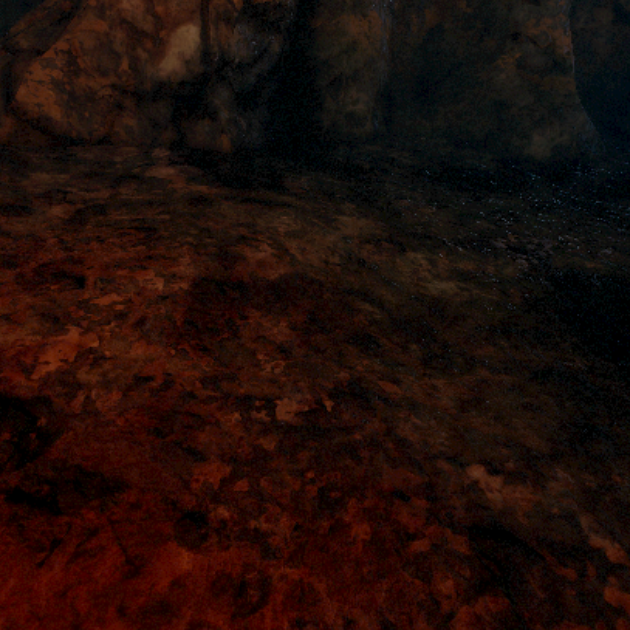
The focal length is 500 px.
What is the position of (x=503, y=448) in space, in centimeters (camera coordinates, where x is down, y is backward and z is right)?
(33, -138, 49)

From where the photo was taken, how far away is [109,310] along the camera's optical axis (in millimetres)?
1497

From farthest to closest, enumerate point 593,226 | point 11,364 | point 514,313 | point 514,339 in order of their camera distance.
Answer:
1. point 593,226
2. point 514,313
3. point 514,339
4. point 11,364

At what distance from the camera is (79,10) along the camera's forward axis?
264 centimetres

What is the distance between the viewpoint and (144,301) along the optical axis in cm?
157

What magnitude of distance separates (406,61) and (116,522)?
4.21m

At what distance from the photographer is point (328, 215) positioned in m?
2.27

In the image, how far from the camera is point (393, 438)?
1.30m

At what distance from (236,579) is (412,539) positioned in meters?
0.37

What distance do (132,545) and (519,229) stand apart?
7.75ft

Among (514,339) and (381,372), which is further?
(514,339)

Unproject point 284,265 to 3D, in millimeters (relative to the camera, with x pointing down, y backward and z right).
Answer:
(-204, -1914, -122)

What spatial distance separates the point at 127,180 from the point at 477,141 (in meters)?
2.95

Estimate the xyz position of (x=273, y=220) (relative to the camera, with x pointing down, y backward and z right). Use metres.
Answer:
(-0.43, -2.14, -0.19)

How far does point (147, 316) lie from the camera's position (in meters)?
1.50

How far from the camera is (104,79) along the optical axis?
2616 mm

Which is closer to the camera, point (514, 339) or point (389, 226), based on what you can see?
point (514, 339)

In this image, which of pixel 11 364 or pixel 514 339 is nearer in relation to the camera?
pixel 11 364

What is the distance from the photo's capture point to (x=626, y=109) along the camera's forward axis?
540cm

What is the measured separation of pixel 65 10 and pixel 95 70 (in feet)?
1.93

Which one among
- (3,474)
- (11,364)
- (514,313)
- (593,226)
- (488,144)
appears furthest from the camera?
(488,144)

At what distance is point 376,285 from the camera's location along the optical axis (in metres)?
1.99

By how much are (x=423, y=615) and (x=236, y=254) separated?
50.5 inches
